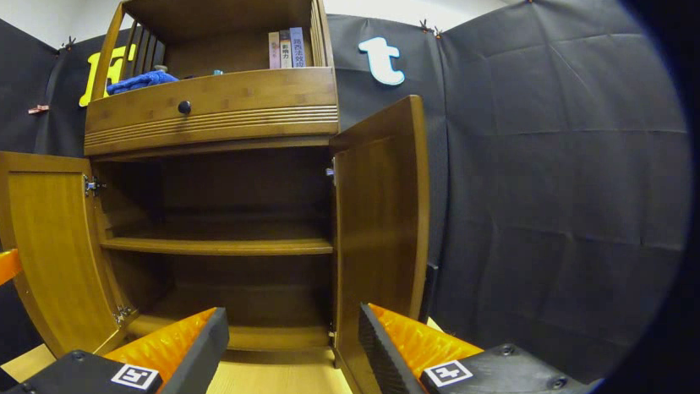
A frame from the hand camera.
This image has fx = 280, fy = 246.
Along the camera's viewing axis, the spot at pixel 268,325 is 606 mm out.
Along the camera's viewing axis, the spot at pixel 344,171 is 413 mm out.
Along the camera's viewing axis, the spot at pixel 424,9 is 1112 mm out.
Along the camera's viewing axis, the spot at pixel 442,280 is 1189 mm out.
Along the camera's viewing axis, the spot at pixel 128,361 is 60 mm out.
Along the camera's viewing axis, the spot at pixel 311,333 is 582 mm out.
